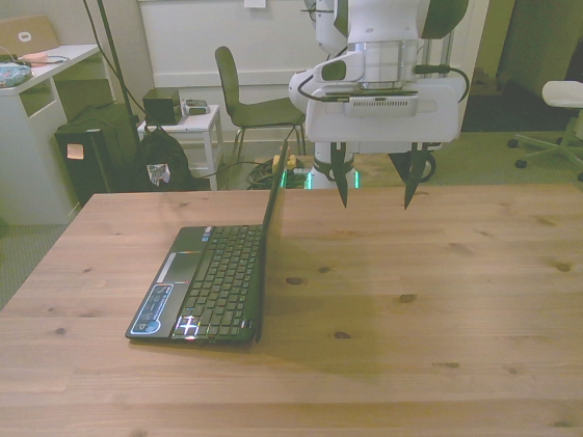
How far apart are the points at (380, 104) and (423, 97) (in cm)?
5.3
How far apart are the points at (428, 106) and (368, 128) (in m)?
0.079
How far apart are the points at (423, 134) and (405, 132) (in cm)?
2.2
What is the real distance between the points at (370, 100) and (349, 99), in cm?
2.7
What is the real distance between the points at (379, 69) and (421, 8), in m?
0.127
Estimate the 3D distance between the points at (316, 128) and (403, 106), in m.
0.116
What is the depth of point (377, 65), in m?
0.490
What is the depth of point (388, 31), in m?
0.475
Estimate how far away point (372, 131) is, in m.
0.545
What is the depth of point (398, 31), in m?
0.476
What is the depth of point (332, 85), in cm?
52.7
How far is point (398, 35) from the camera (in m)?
0.476
